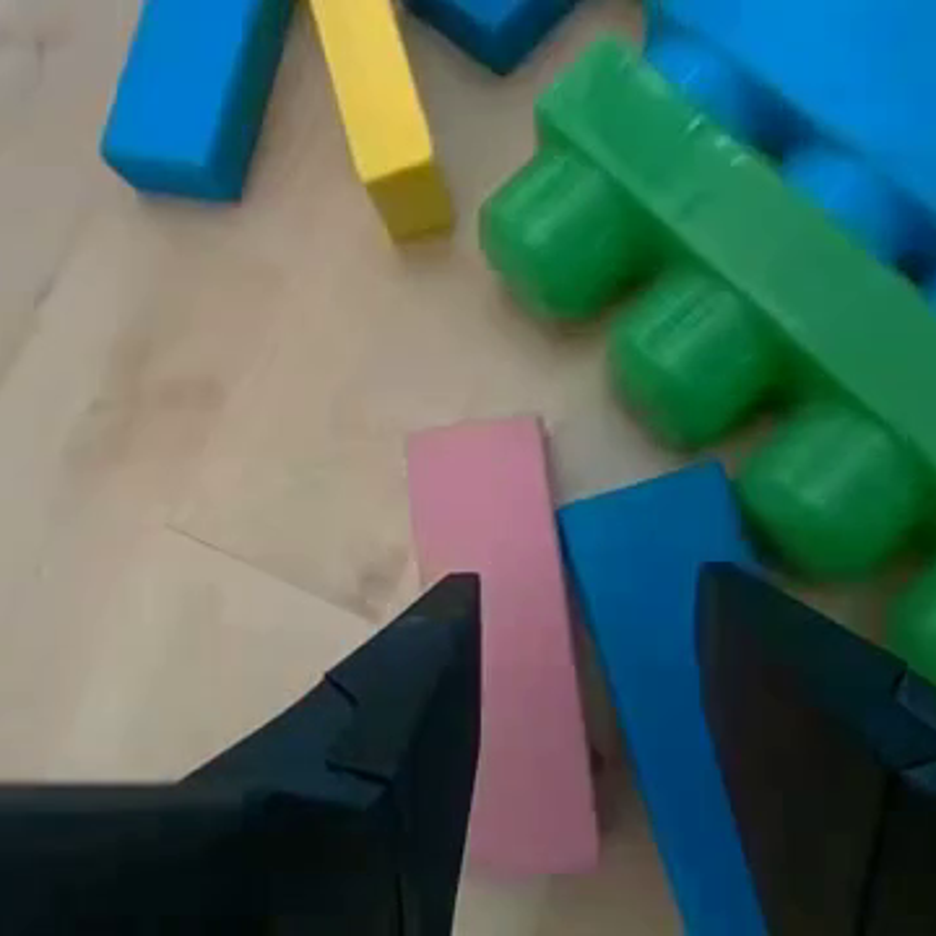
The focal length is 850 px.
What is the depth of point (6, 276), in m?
0.177
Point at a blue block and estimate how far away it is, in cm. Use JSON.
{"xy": [193, 89], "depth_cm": 16.1}
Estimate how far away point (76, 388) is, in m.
0.170
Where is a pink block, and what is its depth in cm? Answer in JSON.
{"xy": [482, 505], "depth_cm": 14.4}
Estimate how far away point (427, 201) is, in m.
0.157
